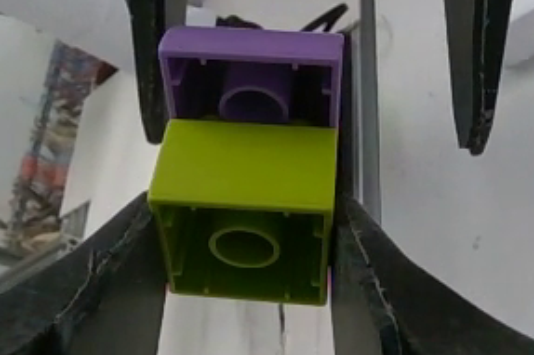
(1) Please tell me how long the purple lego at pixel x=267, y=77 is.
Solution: Around 3.1 cm.
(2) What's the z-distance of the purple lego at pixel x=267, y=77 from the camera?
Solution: Around 13.0 cm.
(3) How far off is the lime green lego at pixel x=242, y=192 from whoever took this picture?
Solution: Around 12.3 cm.
